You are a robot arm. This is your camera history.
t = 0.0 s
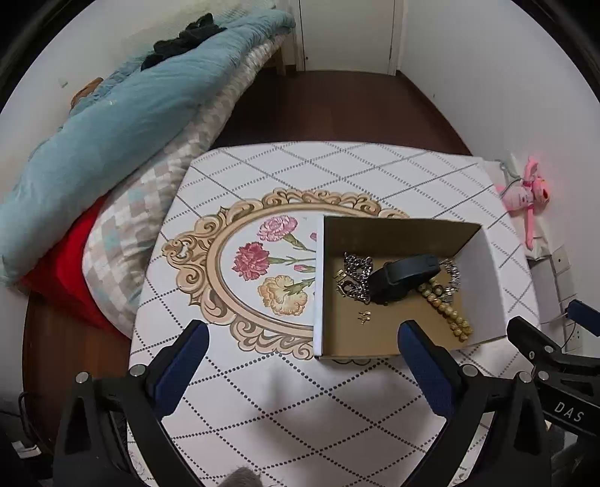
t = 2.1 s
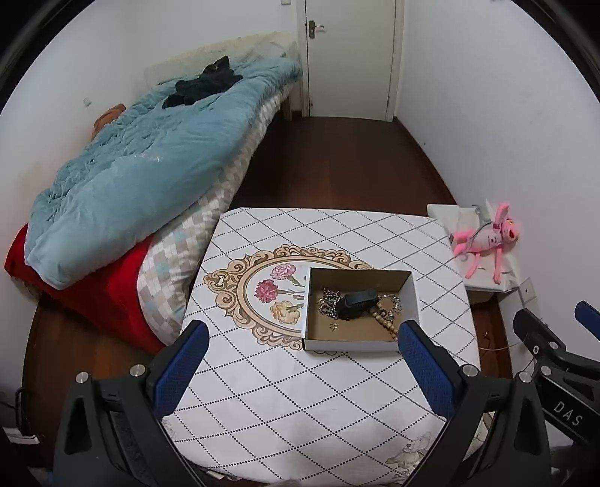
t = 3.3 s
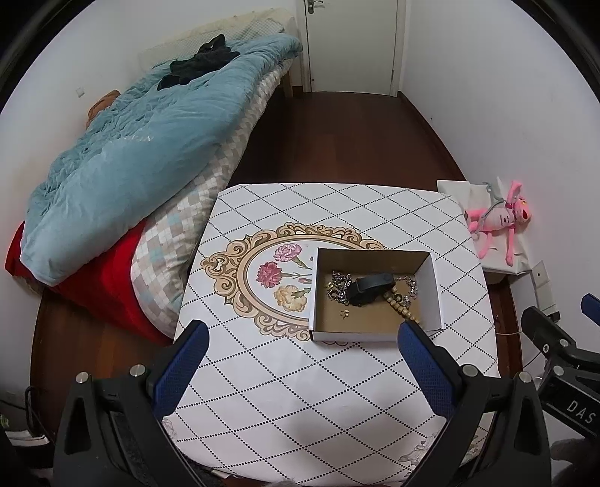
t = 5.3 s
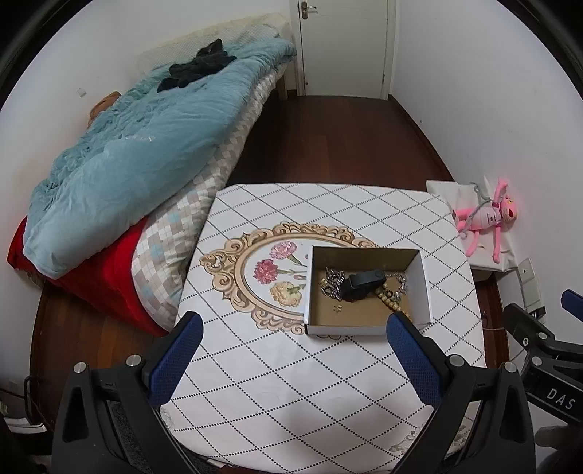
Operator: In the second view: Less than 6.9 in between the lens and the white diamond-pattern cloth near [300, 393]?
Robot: No
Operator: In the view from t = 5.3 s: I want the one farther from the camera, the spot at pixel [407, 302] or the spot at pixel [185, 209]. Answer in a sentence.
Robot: The spot at pixel [185, 209] sits farther back.
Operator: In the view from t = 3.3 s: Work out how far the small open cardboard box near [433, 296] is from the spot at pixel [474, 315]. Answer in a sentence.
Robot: The distance is about 5.2 in.
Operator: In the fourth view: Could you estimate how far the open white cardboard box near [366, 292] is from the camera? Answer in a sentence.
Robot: It's roughly 13.3 in from the lens.
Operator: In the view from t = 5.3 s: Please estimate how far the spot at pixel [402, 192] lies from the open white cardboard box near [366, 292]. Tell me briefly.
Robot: Best guess: 11.1 in.
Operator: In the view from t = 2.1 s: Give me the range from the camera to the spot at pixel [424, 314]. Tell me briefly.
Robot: Around 14.9 in.
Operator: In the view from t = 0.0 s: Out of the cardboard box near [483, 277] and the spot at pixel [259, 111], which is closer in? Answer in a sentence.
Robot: The cardboard box near [483, 277] is the nearer one.
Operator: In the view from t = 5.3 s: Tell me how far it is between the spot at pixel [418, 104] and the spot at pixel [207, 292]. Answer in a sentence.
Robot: I get 73.4 in.
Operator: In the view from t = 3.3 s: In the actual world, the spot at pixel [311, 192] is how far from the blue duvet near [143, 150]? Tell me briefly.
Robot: Estimated: 15.4 in.
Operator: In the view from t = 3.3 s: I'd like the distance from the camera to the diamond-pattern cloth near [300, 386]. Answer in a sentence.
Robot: Its depth is about 11.5 in.
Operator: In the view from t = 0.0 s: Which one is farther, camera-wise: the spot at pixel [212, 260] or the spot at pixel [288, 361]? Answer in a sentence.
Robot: That's the spot at pixel [212, 260].
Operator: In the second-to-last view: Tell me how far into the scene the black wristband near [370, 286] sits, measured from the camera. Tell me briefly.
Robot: About 12.3 in from the camera.
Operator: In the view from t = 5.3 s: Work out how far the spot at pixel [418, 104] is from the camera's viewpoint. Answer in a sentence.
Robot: The depth is 49.9 in.
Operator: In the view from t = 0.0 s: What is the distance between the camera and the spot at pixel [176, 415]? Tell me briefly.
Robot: About 7.1 in from the camera.
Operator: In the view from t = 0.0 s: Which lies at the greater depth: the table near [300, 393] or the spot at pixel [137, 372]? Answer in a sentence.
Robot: My answer is the table near [300, 393].
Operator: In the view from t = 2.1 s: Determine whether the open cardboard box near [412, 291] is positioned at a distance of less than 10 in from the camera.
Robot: No
